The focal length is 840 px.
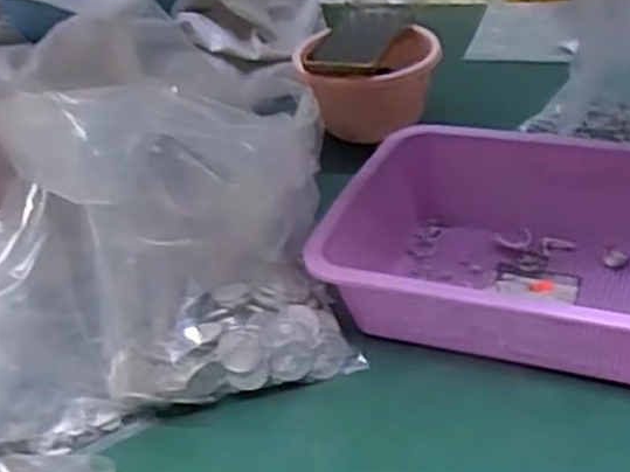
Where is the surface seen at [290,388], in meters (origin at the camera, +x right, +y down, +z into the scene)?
(-0.017, 0.108, 0.598)

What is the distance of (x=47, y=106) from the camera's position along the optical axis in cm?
46.2

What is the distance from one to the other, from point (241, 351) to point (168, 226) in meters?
0.109

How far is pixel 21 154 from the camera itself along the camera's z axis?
0.515 meters

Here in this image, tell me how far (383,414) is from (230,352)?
0.112 meters

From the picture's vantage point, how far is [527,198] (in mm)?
718

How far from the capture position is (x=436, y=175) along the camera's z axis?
736 mm

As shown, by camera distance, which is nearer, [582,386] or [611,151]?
[582,386]

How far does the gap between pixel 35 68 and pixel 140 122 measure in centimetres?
42.7

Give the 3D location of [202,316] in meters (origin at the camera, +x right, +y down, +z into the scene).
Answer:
(-0.078, 0.056, 0.596)

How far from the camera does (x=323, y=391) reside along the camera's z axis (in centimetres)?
59.2

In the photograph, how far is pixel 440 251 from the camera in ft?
2.296

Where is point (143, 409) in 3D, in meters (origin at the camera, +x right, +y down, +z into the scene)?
(-0.117, 0.120, 0.588)

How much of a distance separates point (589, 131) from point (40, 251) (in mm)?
483

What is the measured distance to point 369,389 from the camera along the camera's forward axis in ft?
1.934

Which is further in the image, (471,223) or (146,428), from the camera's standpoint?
(471,223)

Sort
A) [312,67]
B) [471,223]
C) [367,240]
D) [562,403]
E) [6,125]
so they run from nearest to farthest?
1. [6,125]
2. [562,403]
3. [367,240]
4. [471,223]
5. [312,67]

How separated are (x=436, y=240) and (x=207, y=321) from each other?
22.4cm

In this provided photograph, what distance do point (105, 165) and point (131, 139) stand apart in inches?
0.81

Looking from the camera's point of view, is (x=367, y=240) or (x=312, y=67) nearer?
(x=367, y=240)

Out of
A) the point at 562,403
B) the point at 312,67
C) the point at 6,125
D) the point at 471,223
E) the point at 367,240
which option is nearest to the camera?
the point at 6,125

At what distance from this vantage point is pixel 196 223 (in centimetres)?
62.1

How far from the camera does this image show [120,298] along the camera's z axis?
599 mm
